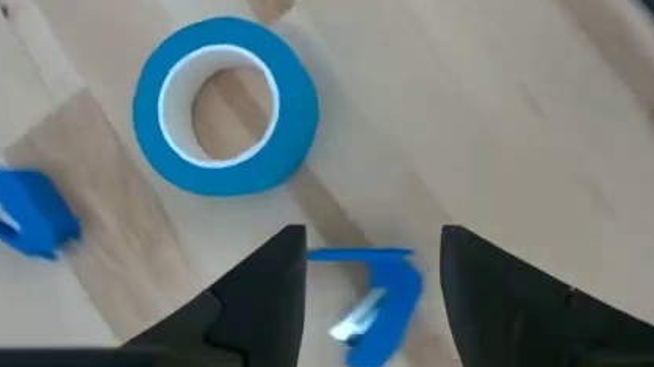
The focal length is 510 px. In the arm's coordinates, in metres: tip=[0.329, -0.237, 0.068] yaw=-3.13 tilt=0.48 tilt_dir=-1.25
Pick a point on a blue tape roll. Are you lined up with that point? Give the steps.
Blue tape roll: at (226, 105)
Going straight down, the gripper lands at: (392, 231)
Error right in the image ≈ -0.062 m
Error up in the image ≈ 0.049 m
Image right, in the arm's axes = (cos(yaw), sin(yaw)) = (cos(-3.13), sin(-3.13)) = (-1.000, -0.012)
Image up, in the arm's axes = (-sin(yaw), cos(yaw)) = (0.012, -1.000)
Move = error right * image right + error up * image up = -0.062 * (-1.000, -0.012) + 0.049 * (0.012, -1.000) = (0.063, -0.048) m
Goal = tip + move = (0.329, -0.237) + (0.063, -0.048) = (0.392, -0.285) m
Distance to move = sqrt(0.063^2 + (-0.048)^2) = 0.079 m
Lined up (within 0.02 m)? 0.079 >= 0.02, so no
